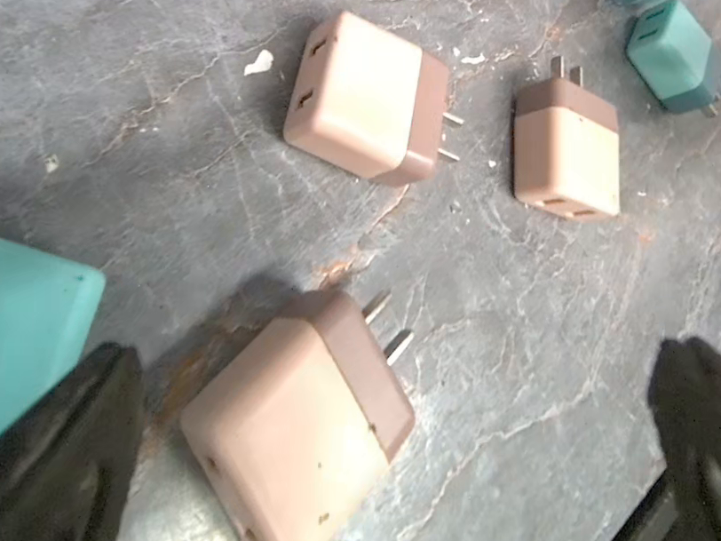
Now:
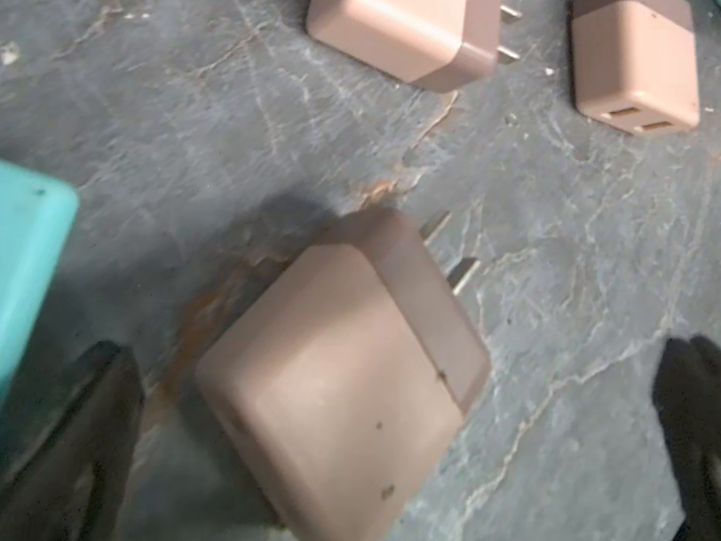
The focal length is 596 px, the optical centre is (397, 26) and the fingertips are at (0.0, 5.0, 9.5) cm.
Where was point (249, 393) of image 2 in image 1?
[220, 436]
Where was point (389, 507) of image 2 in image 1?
[324, 531]
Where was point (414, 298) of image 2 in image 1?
[353, 364]
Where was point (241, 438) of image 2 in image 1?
[213, 472]
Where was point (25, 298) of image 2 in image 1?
[67, 356]
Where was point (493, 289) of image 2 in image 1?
[430, 355]
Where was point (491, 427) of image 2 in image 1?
[422, 474]
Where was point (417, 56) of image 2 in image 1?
[370, 162]
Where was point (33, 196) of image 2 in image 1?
[75, 281]
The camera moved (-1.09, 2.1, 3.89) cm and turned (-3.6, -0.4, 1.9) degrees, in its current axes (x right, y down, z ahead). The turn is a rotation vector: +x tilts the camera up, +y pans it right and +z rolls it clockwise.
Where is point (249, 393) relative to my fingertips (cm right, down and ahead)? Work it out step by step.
Same point in image 1: (220, 436)
Lens distortion: small
With the camera's turn undone = (220, 436) rotated by (3.6, 0.4, -1.9) degrees = (244, 388)
Disparity in x = 244 - 249 = -5 px, too small to triangulate
Estimated depth ≈ 10.0 cm
Right of the camera ≈ -2.5 cm
Down from the camera ≈ 5.7 cm
From the fingertips = (right, down, depth) - fingertips = (-2.5, 5.7, 10.0) - (0.0, 5.0, 9.5) = (-2.5, 0.7, 0.5) cm
If I closed now, would that point be between the fingertips? maybe
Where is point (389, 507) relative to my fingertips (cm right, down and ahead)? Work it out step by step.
Same point in image 1: (324, 531)
Lens distortion: small
With the camera's turn undone = (324, 531) rotated by (3.6, 0.4, -1.9) degrees = (347, 471)
Disparity in x = 347 - 389 = -42 px
Pixels from centre = 347 - 397 = -50 px
Depth = (focal length × move right - pixels from centre × move ahead) / disparity = (596 × (-1.09) - (-50) × 3.89) / (-42) = (-649.64 - (-194.5)) / (-42) = -455.14 / (-42) = 10.8 cm
Right of the camera ≈ -0.1 cm
Down from the camera ≈ 8.1 cm
From the fingertips = (right, down, depth) - fingertips = (-0.1, 8.1, 10.8) - (0.0, 5.0, 9.5) = (-0.1, 3.1, 1.3) cm
If I closed now, would that point be between the fingertips? no
